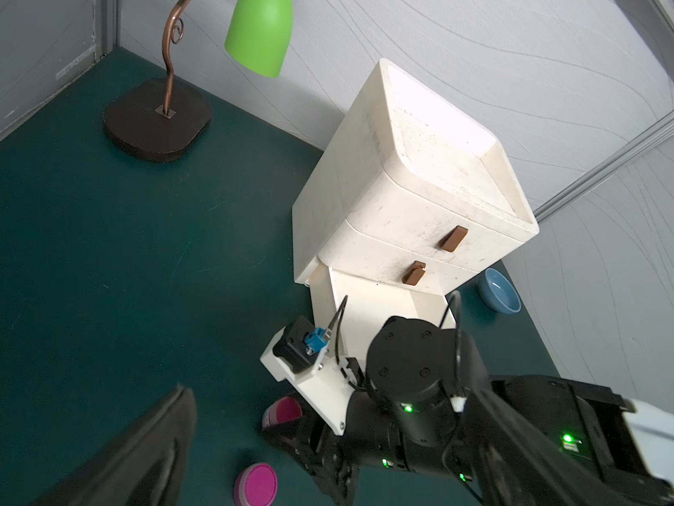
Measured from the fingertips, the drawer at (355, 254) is 283mm away.
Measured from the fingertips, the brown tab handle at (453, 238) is 296mm away.
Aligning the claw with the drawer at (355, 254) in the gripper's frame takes 32mm to the right and 89mm down.
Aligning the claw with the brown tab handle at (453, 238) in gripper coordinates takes 150mm to the right and 59mm down.
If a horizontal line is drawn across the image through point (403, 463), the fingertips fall above it.
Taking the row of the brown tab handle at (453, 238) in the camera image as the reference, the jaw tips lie below it.
